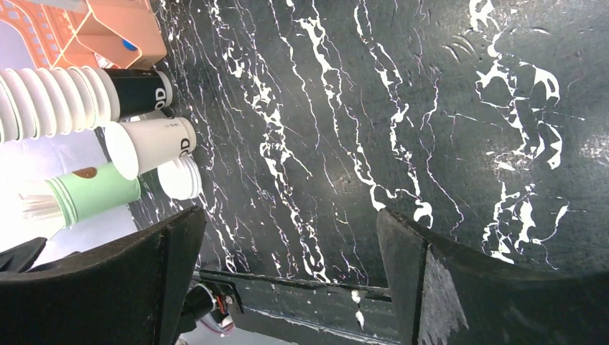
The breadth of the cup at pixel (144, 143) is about 7.3 centimeters.
